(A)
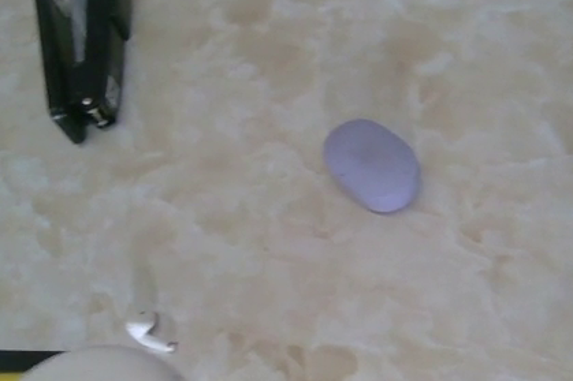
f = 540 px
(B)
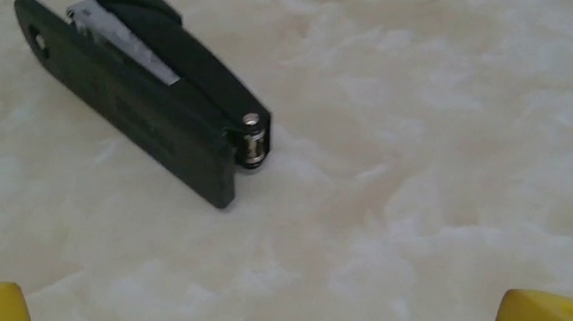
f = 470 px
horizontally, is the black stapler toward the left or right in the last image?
left
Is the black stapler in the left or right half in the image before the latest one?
left
